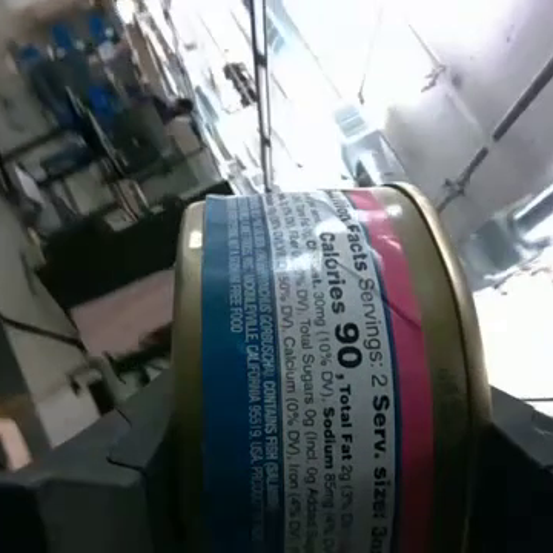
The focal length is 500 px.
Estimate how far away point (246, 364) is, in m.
0.071
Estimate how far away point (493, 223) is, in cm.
267.1
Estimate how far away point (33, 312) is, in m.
3.598
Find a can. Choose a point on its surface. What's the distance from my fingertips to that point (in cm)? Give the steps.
Where the fingertips would meet: at (311, 368), depth ≈ 11.0 cm
Can: at (334, 390), depth ≈ 7.1 cm
Ahead = object depth - fingertip depth = 7.1 - 11.0 = -3.9 cm
Right of the fingertips ≈ 0.0 cm
Down from the fingertips ≈ -0.3 cm
Total distance = √(ahead² + right² + down²) = √((-3.9)² + 0.0² + (-0.3)²) = 3.9 cm
